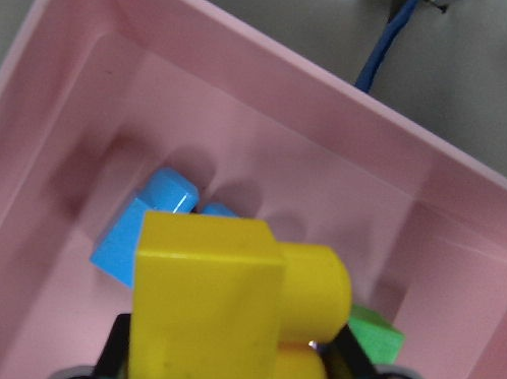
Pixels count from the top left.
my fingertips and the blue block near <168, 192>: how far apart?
My estimate: 8.5 centimeters.
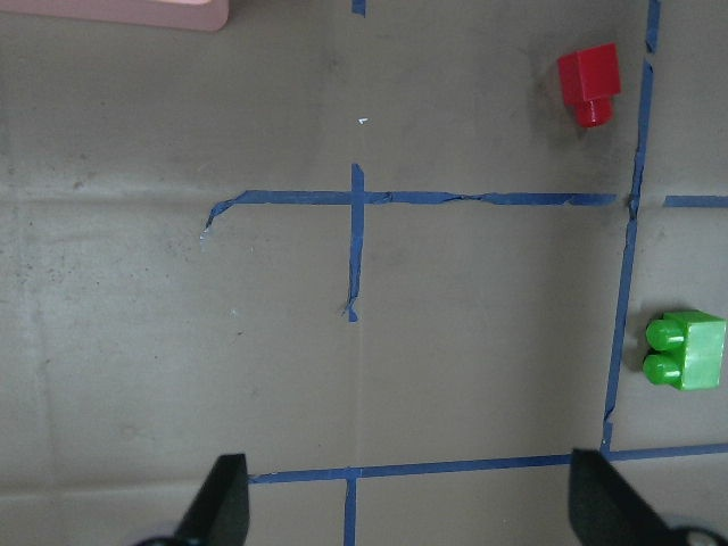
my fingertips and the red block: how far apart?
My estimate: 34.3 centimeters.
